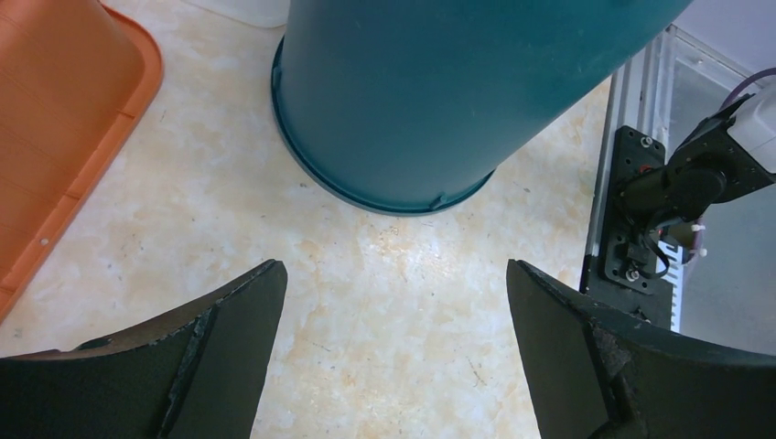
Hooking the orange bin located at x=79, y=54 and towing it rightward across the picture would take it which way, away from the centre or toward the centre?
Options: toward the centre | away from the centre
toward the centre
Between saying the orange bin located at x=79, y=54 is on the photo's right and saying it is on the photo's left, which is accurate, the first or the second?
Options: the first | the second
the second
